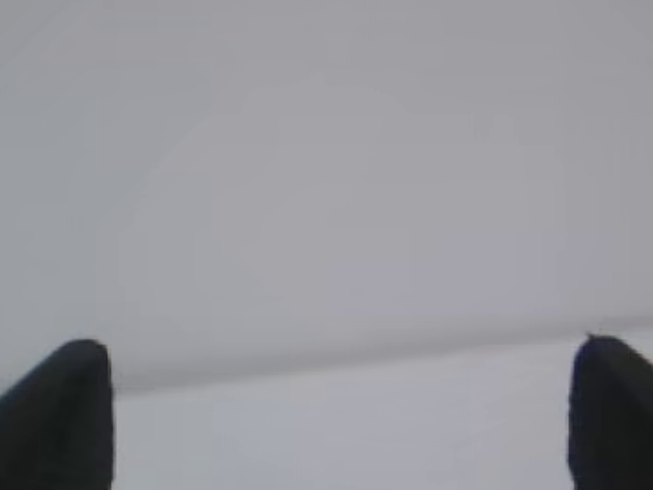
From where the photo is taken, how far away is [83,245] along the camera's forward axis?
482 millimetres

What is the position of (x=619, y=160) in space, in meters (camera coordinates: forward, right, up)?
(0.573, 0.191, 0.055)

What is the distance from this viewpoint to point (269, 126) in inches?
19.04

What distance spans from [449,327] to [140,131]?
25.2 cm

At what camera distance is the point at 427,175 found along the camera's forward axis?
21.02 inches

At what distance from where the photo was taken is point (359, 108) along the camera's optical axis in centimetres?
49.6

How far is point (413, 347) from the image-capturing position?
59.3cm

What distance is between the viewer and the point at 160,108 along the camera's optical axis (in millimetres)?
459

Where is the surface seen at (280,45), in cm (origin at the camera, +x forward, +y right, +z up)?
(46.3, -2.4, 10.6)

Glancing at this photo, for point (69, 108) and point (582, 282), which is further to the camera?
point (582, 282)

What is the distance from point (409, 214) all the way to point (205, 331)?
0.468 ft

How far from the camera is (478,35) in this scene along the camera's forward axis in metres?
0.497

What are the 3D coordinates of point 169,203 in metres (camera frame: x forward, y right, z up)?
(0.486, -0.087, 0.023)

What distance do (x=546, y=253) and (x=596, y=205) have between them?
0.150ft

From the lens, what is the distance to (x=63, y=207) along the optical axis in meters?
0.468

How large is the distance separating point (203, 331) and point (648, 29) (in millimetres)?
325

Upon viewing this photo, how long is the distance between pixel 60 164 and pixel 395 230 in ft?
0.672

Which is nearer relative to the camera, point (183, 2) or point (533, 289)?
point (183, 2)

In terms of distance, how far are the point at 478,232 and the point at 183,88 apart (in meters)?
0.216

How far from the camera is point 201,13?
1.449 feet
